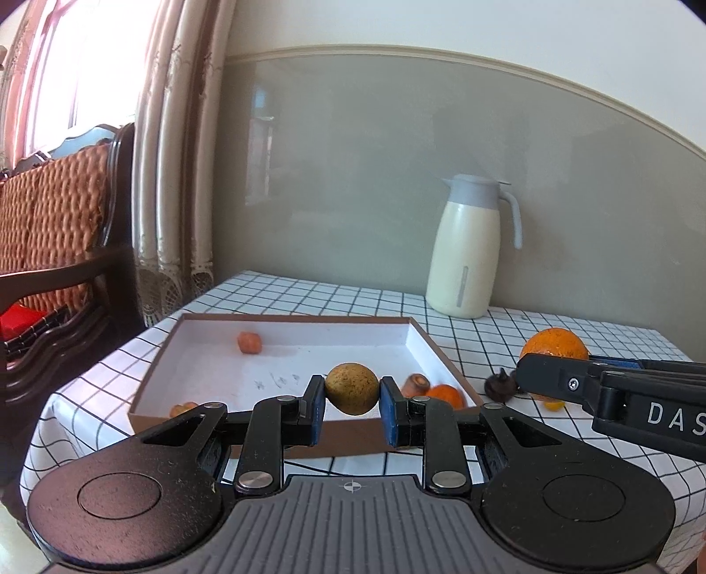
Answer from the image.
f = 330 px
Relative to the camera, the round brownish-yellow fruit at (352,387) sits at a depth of 0.137 meters.
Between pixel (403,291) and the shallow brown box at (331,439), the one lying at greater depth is pixel (403,291).
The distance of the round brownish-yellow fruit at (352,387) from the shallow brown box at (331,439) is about 0.149 meters.
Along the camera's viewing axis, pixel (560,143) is 0.562 meters out.
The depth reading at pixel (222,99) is 0.648 meters.
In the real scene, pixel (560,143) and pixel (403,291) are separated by 0.505 meters, point to point.
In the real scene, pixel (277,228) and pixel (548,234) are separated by 0.616 meters, point to point.
